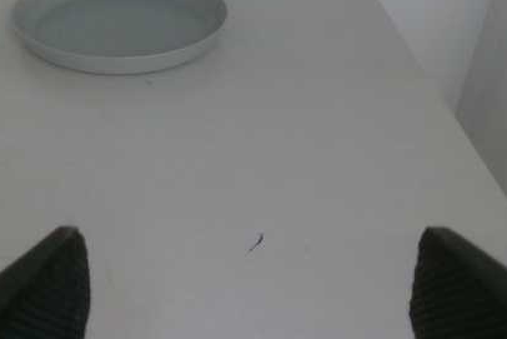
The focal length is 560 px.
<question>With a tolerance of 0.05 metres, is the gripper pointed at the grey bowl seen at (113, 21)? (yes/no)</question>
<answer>no</answer>
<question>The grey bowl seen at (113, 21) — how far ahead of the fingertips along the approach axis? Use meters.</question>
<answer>0.418 metres</answer>
